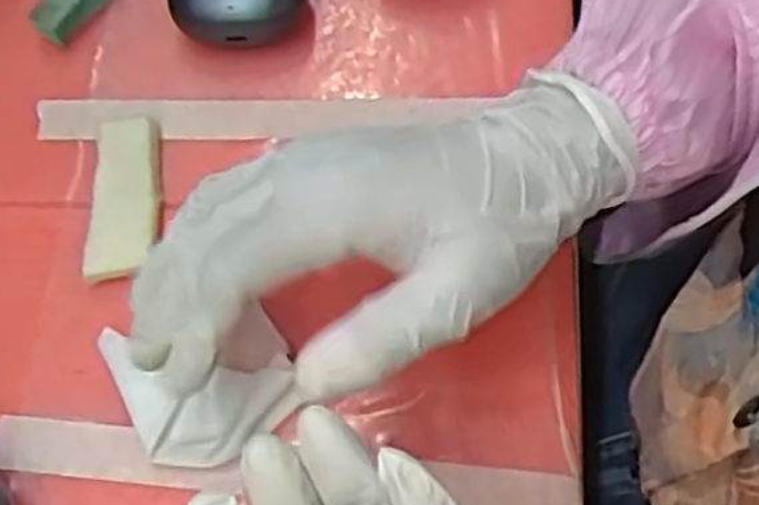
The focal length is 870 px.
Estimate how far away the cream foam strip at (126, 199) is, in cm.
34.3
